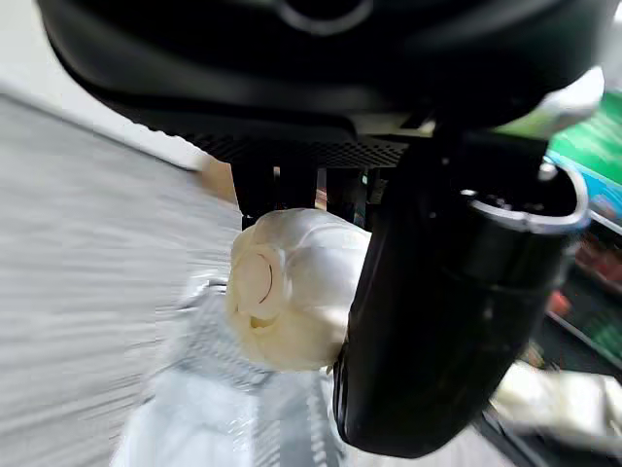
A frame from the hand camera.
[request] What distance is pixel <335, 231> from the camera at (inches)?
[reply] 4.5 in
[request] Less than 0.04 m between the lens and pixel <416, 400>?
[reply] no
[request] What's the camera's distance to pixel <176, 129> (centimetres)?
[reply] 6.3 cm
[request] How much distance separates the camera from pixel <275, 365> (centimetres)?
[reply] 10.6 cm
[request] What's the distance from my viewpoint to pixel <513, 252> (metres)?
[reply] 0.048 m
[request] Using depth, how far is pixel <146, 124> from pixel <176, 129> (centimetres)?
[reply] 0.6 cm
